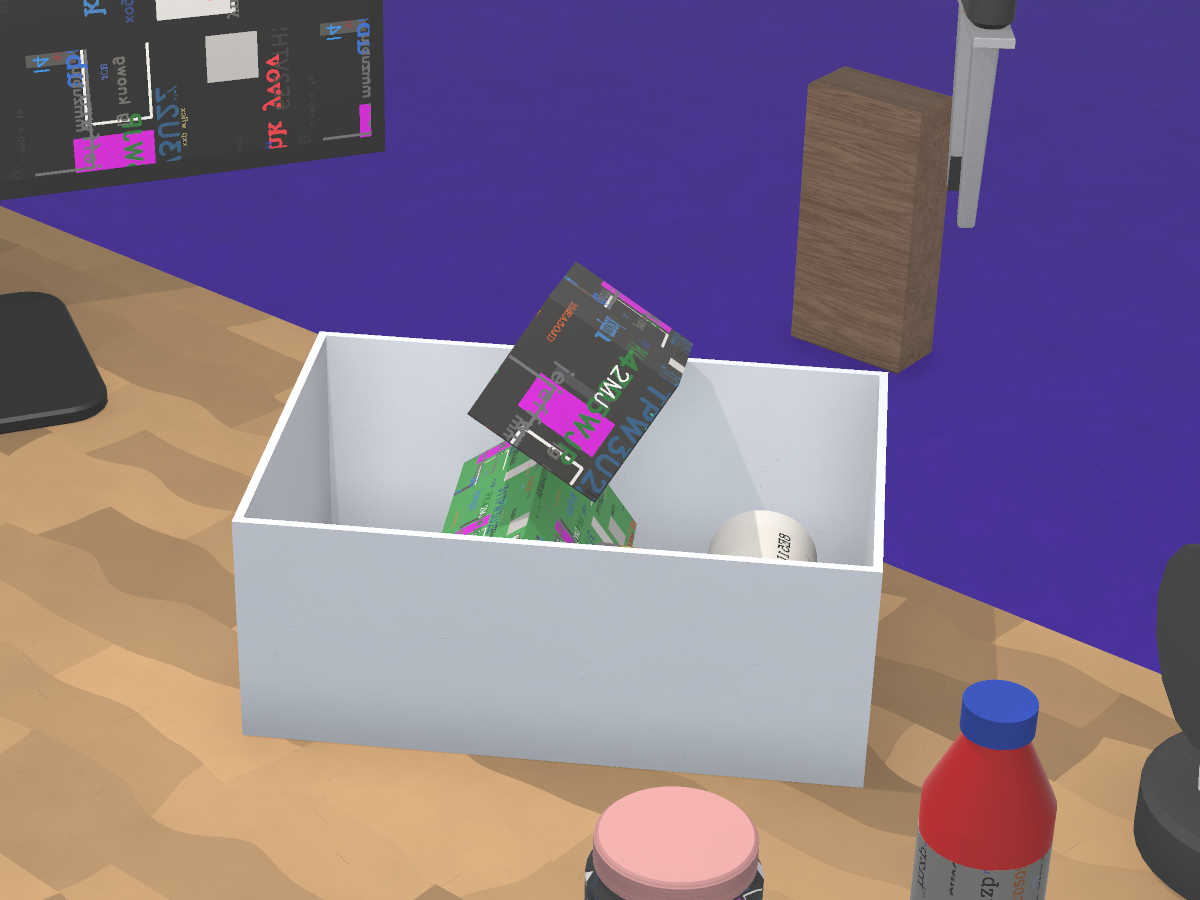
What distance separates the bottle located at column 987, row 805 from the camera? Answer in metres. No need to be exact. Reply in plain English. I'd estimate 1.0 m.
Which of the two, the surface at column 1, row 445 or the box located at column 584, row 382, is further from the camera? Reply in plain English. The surface at column 1, row 445 is the farther one.
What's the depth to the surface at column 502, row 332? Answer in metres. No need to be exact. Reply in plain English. Looks like 3.4 m.
